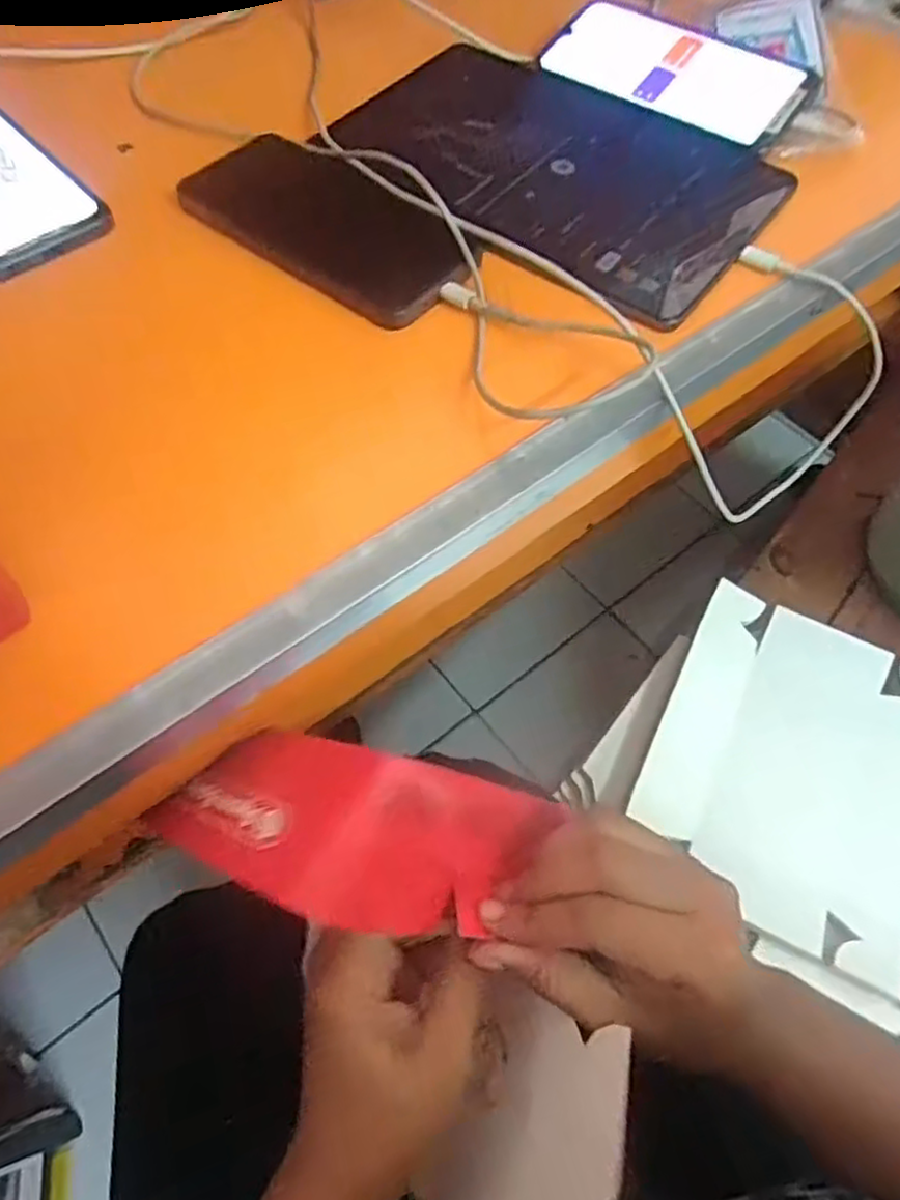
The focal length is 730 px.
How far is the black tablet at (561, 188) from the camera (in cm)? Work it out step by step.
Edges: (412, 71), (737, 259)
Actual size ≈ 21.9 cm
Apparent size = √((737 − 412)² + (259 − 71)²) = 375 px
Distance = focal length × actual size / apparent size = 730 × 21.9 / 375 = 42.6 cm
